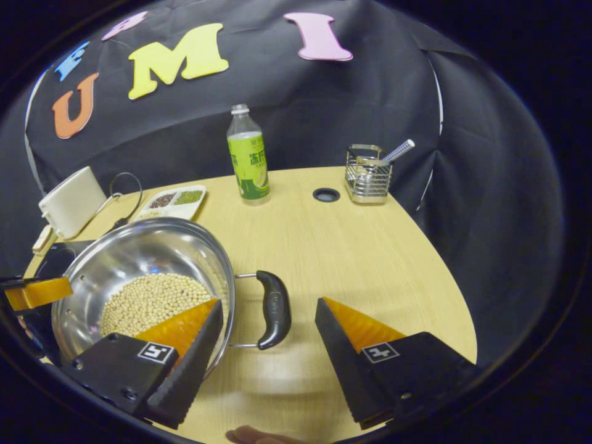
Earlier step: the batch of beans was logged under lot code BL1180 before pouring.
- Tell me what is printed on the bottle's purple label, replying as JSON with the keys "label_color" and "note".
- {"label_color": "green", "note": "The bottle's label is green, not purple; it has pale lettering on it."}
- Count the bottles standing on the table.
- There is one bottle on the table.
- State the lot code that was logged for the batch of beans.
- BL1180
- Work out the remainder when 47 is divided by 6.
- 5
- What is the depth value of the pot seen at column 142, row 259? In millimeters, please. A rough figure will do.
- Seen from the camera, the pot seen at column 142, row 259 lies at a depth of 226 mm.
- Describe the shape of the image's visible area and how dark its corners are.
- Rounded fisheye view with black corners
